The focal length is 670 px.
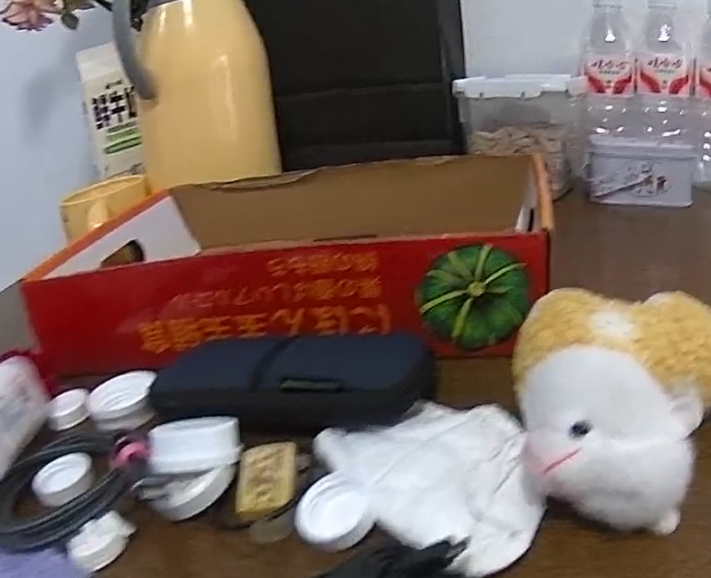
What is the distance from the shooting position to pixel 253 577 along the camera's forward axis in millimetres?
227

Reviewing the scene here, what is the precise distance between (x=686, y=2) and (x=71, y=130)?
86.5cm

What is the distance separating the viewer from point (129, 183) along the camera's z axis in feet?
2.304

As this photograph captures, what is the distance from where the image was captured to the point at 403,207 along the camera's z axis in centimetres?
56.7

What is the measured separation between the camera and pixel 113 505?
11.02 inches

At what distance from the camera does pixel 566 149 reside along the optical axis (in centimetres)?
65.7

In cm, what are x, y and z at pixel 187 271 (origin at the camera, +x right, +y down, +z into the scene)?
(-9.4, -1.2, 37.0)

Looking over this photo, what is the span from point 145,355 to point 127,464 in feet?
0.461

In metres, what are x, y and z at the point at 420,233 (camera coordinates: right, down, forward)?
(0.054, -0.048, 0.573)

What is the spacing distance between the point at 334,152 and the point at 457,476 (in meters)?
0.550

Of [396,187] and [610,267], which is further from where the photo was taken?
[396,187]

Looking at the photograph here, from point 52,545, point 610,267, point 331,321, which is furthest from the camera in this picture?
point 610,267

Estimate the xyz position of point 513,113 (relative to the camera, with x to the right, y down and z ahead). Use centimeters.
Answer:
(14.9, -17.9, 64.9)

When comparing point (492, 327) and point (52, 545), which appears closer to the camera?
point (52, 545)

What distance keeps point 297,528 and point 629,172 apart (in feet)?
1.708

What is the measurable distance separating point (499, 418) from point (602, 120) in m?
0.515

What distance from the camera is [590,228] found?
562 mm

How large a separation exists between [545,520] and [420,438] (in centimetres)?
6.6

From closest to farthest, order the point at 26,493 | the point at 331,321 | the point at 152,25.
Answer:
1. the point at 26,493
2. the point at 331,321
3. the point at 152,25

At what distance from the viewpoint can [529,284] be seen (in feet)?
1.097

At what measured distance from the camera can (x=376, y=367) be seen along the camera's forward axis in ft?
0.988

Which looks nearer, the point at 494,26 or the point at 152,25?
the point at 152,25

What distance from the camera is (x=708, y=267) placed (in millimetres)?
458
